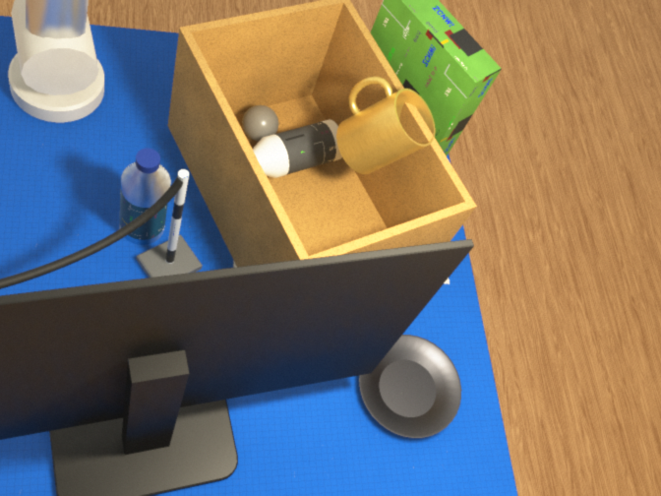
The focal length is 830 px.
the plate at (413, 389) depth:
117.8 centimeters.
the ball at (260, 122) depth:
127.3 centimeters.
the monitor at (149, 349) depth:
81.5 centimeters.
